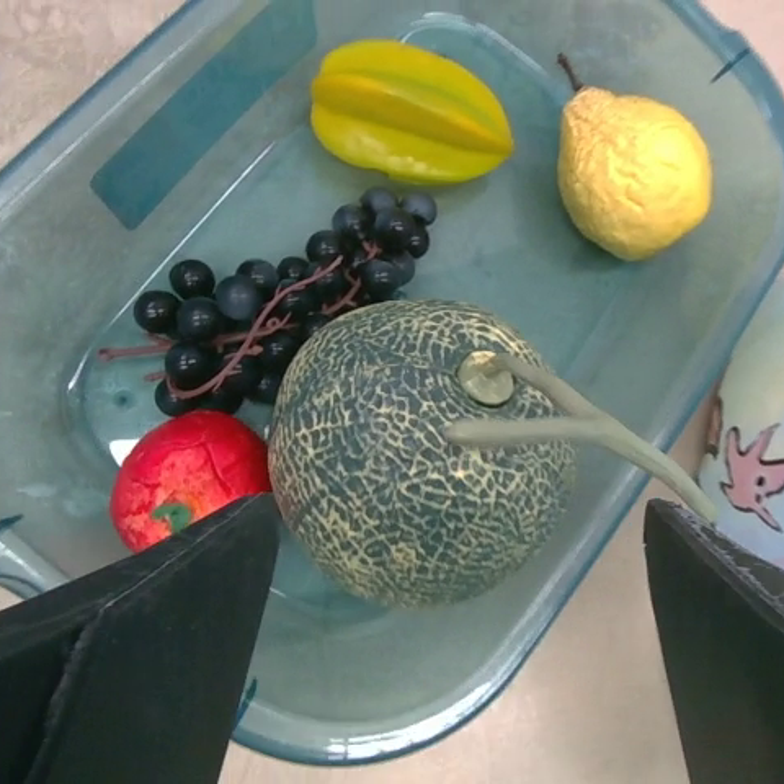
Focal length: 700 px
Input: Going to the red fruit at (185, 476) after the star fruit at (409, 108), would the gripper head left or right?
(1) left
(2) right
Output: 1
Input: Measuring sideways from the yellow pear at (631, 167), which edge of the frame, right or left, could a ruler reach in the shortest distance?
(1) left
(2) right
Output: 2
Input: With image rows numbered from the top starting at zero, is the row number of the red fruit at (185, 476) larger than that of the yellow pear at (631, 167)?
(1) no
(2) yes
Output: 2
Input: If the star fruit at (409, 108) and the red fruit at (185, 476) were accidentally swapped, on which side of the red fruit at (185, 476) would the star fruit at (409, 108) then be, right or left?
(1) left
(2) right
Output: 1
